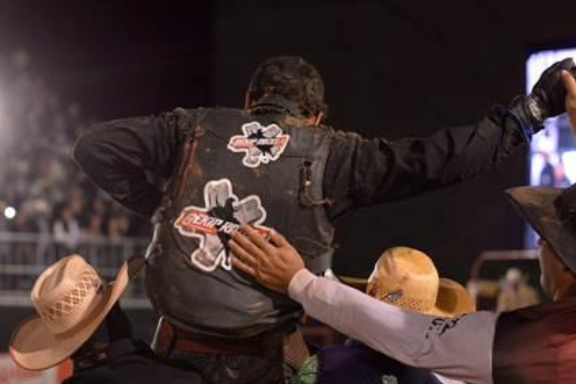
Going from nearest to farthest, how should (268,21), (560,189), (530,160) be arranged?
(560,189) → (530,160) → (268,21)

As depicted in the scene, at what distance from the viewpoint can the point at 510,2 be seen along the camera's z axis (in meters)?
22.8

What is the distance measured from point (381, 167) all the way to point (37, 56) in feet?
83.1

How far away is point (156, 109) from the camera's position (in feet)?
92.7

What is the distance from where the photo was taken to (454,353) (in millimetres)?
3774

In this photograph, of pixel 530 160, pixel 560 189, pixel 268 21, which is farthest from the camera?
pixel 268 21

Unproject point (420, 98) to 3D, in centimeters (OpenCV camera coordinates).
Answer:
(217, -153, 2370)

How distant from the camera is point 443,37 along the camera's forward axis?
77.3 ft

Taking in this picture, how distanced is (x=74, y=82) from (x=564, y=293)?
83.7ft

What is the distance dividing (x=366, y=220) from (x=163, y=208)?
63.6ft

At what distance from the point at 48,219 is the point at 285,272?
18940 mm

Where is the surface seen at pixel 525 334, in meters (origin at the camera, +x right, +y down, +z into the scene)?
(0.61, 0.37, 3.75)

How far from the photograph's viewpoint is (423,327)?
384 cm

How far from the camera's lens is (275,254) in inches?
167

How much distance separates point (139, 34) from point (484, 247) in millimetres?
9660

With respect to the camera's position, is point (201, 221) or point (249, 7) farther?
point (249, 7)

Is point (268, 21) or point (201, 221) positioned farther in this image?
point (268, 21)

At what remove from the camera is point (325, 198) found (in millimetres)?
4624

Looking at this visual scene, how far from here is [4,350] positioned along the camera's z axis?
67.1ft

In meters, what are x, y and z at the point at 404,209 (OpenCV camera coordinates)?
(1.88, 0.29, 23.43)

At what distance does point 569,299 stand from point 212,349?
1.22m

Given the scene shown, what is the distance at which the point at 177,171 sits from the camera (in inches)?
184

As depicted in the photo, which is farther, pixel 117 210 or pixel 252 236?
pixel 117 210
